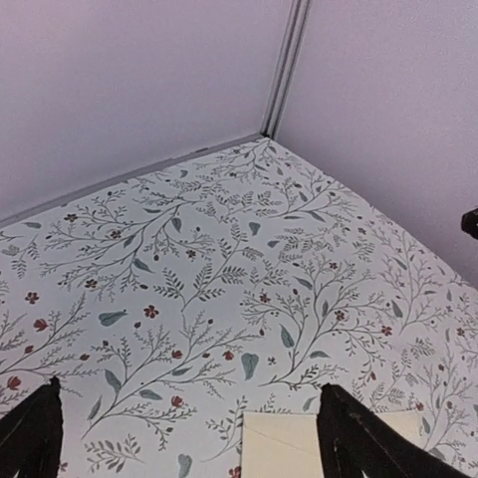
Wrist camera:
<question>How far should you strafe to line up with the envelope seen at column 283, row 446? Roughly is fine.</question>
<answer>9 centimeters right</answer>
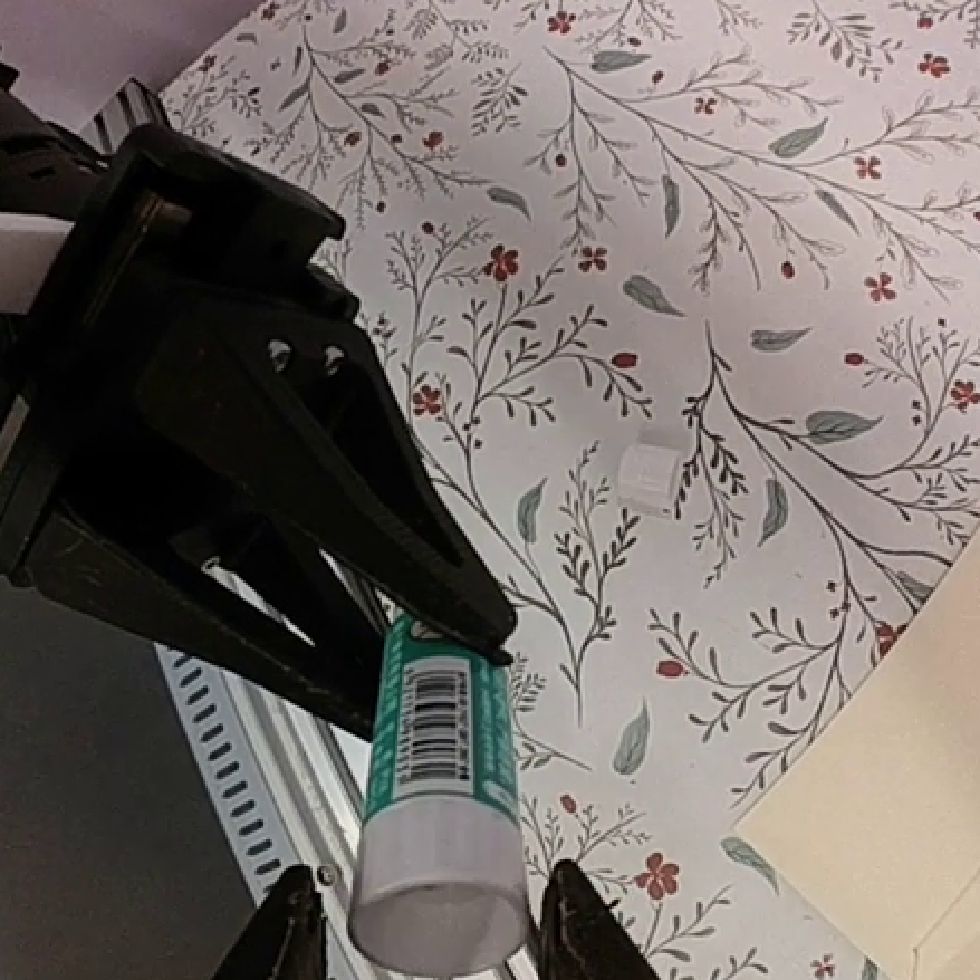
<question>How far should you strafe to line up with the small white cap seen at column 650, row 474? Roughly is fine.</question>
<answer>9 centimeters right</answer>
